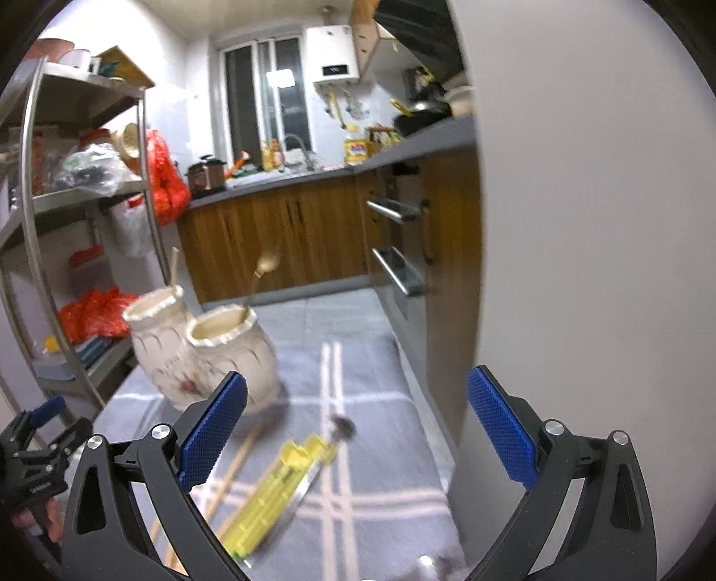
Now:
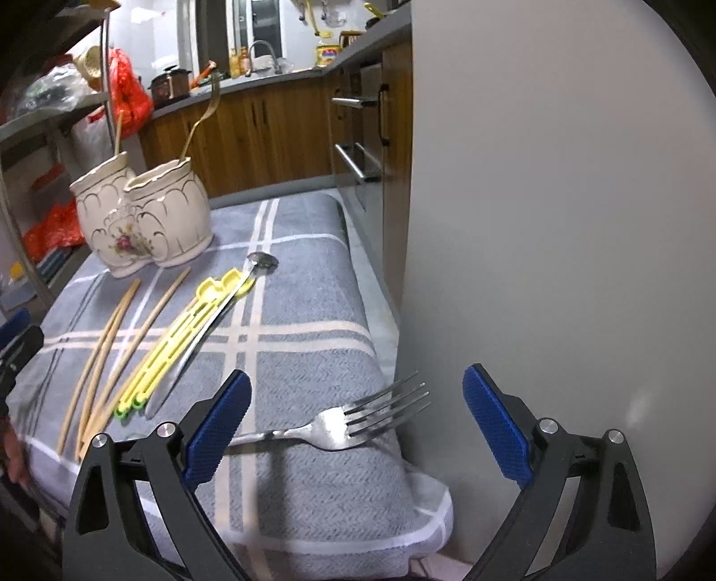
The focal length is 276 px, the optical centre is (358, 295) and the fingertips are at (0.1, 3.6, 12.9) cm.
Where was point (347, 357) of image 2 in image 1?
[432, 521]
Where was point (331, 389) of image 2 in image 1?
[421, 547]
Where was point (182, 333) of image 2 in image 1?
[275, 498]
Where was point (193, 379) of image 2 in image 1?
[293, 539]
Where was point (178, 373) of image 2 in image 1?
[278, 534]
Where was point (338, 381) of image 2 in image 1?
[426, 540]
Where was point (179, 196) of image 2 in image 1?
[250, 356]
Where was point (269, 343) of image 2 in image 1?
[362, 510]
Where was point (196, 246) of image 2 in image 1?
[266, 397]
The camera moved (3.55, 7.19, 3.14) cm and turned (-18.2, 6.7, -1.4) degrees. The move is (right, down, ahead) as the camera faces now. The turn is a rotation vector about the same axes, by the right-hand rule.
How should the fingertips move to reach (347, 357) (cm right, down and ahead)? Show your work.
Match in image 1: (432, 521)
Lens distortion: too large to triangulate
Depth by eye ≈ 15.8 cm
Right of the camera = (x − centre x) × depth ÷ focal length = (347 − 358) × 15.8 ÷ 276 = -0.6 cm
Down from the camera = (y − centre y) × depth ÷ focal length = (357 − 295) × 15.8 ÷ 276 = 3.5 cm
From the fingertips = (right, down, depth) − fingertips = (-0.6, 3.5, 15.8) − (0.1, 3.6, 12.9) = (-0.7, -0.1, 2.9) cm
Between the fingers? no
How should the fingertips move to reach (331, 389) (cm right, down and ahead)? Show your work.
Match in image 1: (421, 547)
Lens distortion: too large to triangulate
Depth by eye ≈ 14.3 cm
Right of the camera ≈ -1.5 cm
Down from the camera ≈ 5.1 cm
From the fingertips = (right, down, depth) − fingertips = (-1.5, 5.1, 14.3) − (0.1, 3.6, 12.9) = (-1.6, 1.5, 1.4) cm
Between the fingers? maybe
